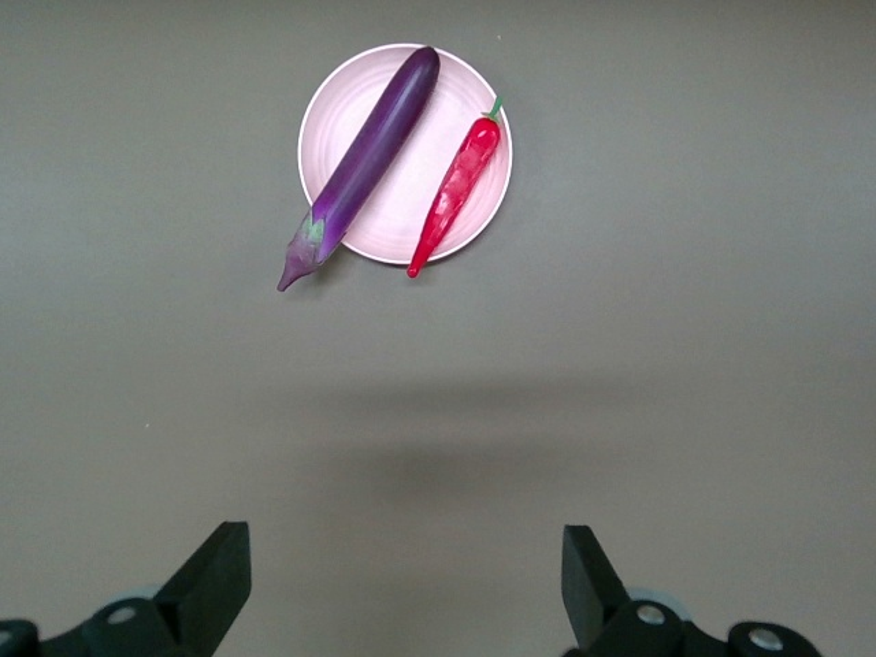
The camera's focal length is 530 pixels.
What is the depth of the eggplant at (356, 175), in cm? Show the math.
Real size ≈ 24.9 cm
Opposite edges: (284, 290), (435, 52)
Size in pixels = √((435 − 284)² + (290 − 52)²) = 282 px
Depth = focal length × real size ÷ size in pixels = 530 × 24.9 ÷ 282 = 46.8 cm
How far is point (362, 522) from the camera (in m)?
0.549
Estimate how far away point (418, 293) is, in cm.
52.5
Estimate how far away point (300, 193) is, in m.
0.518
